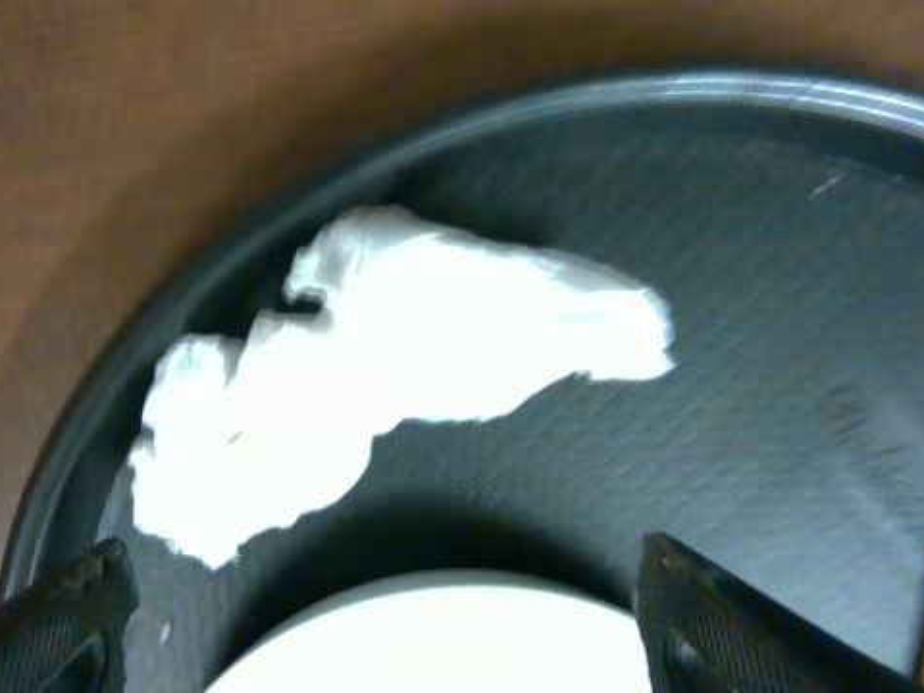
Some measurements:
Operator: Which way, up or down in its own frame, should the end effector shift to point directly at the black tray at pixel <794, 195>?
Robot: up
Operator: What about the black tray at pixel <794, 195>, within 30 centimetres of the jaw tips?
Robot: yes
